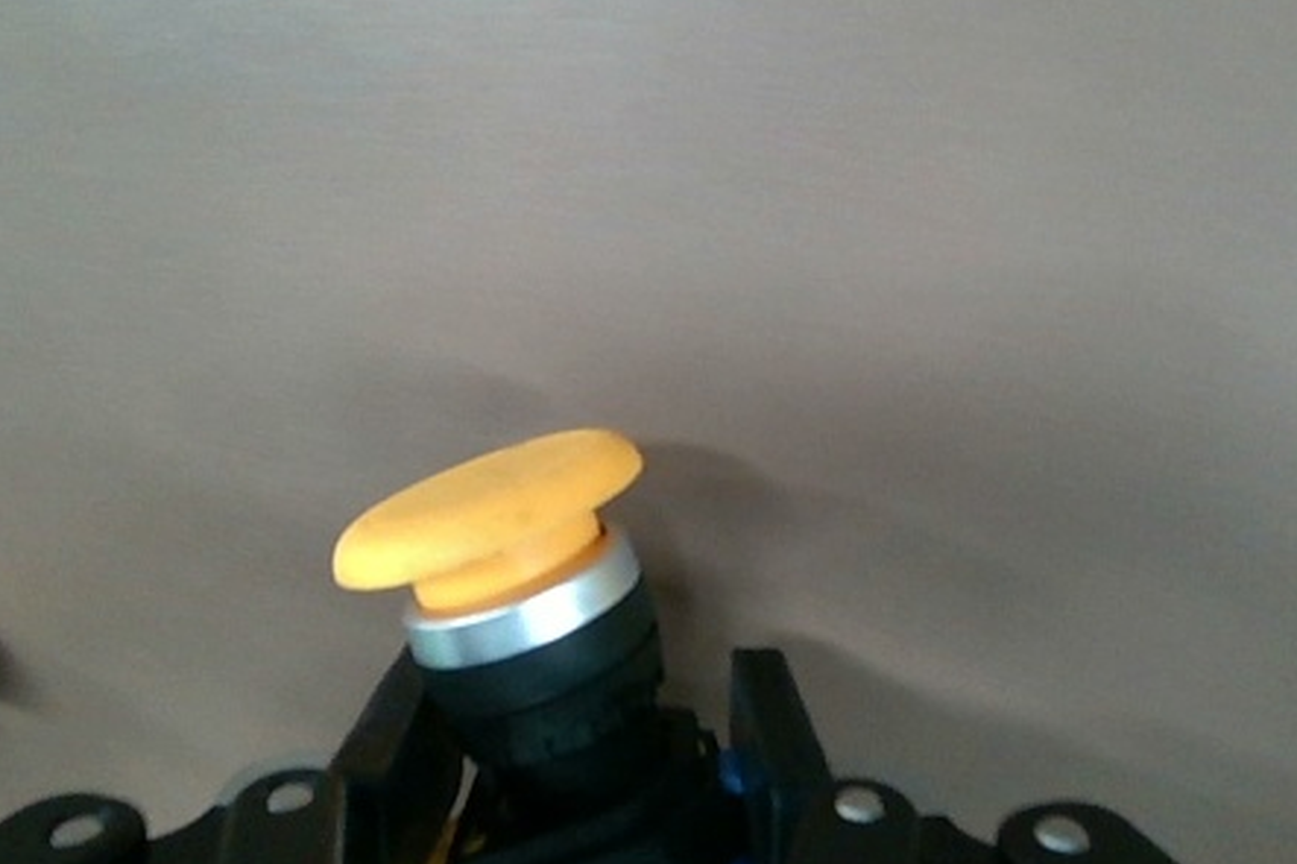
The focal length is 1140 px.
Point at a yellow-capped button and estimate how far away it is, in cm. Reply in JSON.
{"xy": [490, 531], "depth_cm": 12.2}
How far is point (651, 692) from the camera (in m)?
0.132
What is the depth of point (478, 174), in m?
0.169
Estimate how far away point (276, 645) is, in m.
0.179
